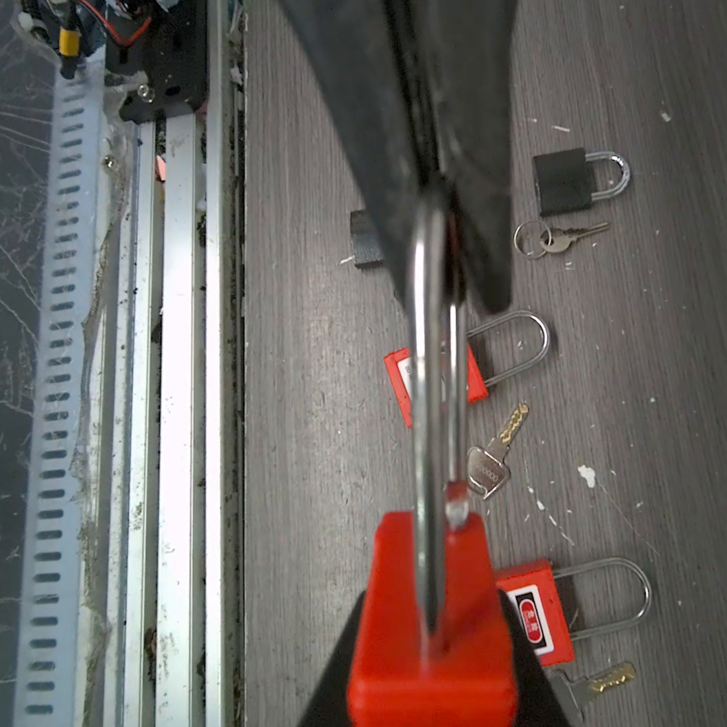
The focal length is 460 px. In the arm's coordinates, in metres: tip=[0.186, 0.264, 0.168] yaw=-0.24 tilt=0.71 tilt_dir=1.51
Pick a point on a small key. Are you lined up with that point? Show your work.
Small key: pixel (487, 473)
Spot straight below the gripper: (426, 611)
Offset right in the picture ≈ 0.009 m
Offset up in the picture ≈ 0.022 m
Picture right, in the arm's axes = (cos(yaw), sin(yaw)) = (cos(-0.24), sin(-0.24)) = (0.971, -0.238)
Picture up, in the arm's axes = (-sin(yaw), cos(yaw)) = (0.238, 0.971)
Move = offset right · picture right + offset up · picture up = 0.009 · (0.971, -0.238) + 0.022 · (0.238, 0.971) = (0.014, 0.019) m
New position = tip + move = (0.186, 0.264) + (0.014, 0.019) = (0.200, 0.283) m
Distance to move = √(0.014² + 0.019²) = 0.024 m
Lined up (within 0.02 m)? 0.024 ≥ 0.02, so no
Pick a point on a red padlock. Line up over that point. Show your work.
Red padlock: pixel (528, 581)
Spot straight below the gripper: (426, 611)
Offset right in the picture ≈ 0.028 m
Offset up in the picture ≈ -0.024 m (as if seen from straight overhead; perspective puts the point's pixel above the landing spot)
Picture right, in the arm's axes = (cos(yaw), sin(yaw)) = (cos(-0.24), sin(-0.24)) = (0.971, -0.238)
Picture up, in the arm's axes = (-sin(yaw), cos(yaw)) = (0.238, 0.971)
Move = offset right · picture right + offset up · picture up = 0.028 · (0.971, -0.238) + (-0.024) · (0.238, 0.971) = (0.021, -0.030) m
New position = tip + move = (0.186, 0.264) + (0.021, -0.030) = (0.207, 0.234) m
Distance to move = √(0.021² + (-0.030)²) = 0.037 m
Lined up already (within 0.02 m)? 0.037 ≥ 0.02, so no
